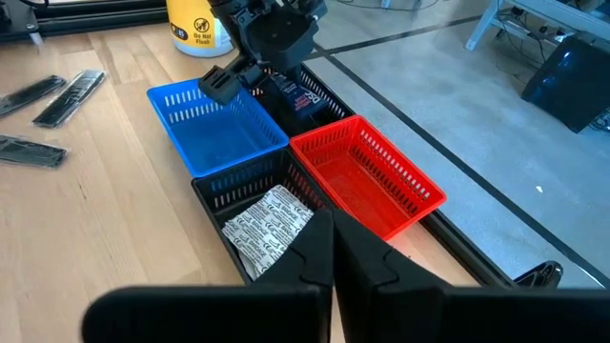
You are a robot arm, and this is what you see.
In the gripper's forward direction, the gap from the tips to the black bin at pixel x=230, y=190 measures 0.213 m.
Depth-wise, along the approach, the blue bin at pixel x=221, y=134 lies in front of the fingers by 0.309 m.
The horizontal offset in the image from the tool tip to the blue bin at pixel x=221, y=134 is 0.120 m to the left.
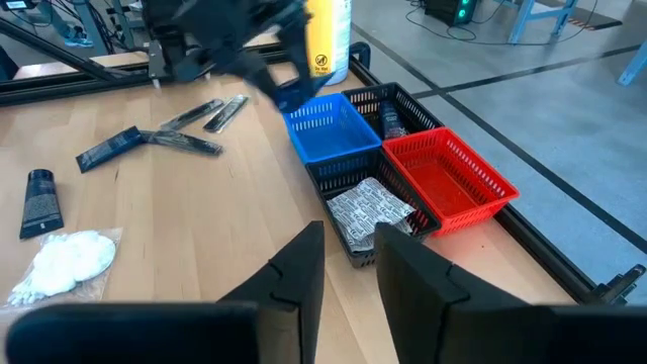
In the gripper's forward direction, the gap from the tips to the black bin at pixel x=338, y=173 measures 0.340 m.
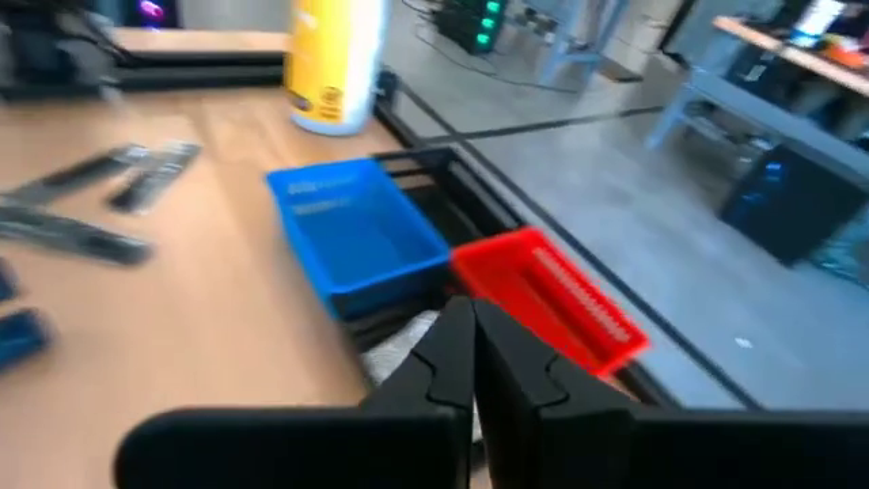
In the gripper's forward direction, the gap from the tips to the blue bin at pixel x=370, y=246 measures 0.319 m.
